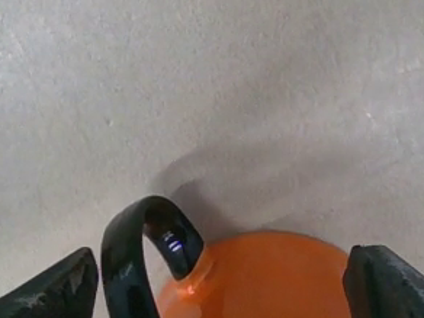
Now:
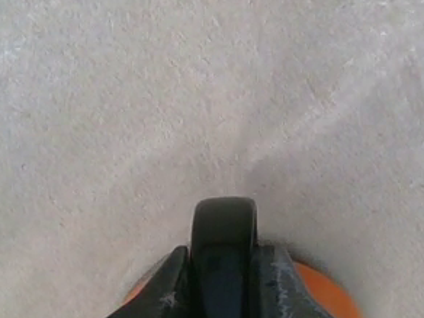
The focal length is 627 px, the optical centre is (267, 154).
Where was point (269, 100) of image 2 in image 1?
[358, 137]
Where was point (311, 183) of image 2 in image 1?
[373, 218]
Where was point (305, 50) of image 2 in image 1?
[402, 101]
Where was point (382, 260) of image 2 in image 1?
hidden
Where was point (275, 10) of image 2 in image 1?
[386, 61]
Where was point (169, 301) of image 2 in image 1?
on the gripper
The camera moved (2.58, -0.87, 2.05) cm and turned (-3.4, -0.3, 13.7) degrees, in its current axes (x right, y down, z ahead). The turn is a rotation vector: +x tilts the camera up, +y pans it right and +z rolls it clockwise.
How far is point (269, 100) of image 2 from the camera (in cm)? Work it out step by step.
Match in image 1: (358, 137)
Lens distortion: small
Without the rotation = (358, 137) rotated by (3.4, 0.3, -13.7) degrees = (351, 78)
Parallax in x = 351 - 269 = 82 px
Pixels from centre = 351 - 267 = 84 px
Depth = (focal length * move right - pixels from centre * move ahead) / parallax = (627 * 2.58 - 84 * 2.05) / 82 = (1617.66 - 172.2) / 82 = 1445.46 / 82 = 17.6 cm
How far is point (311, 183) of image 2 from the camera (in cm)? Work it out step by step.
Match in image 1: (373, 218)
Lens distortion: small
Without the rotation = (373, 218) rotated by (3.4, 0.3, -13.7) degrees = (384, 154)
Parallax in x = 384 - 311 = 73 px
Pixels from centre = 384 - 267 = 117 px
Depth = (focal length * move right - pixels from centre * move ahead) / parallax = (627 * 2.58 - 117 * 2.05) / 73 = (1617.66 - 239.85) / 73 = 1377.81 / 73 = 18.9 cm
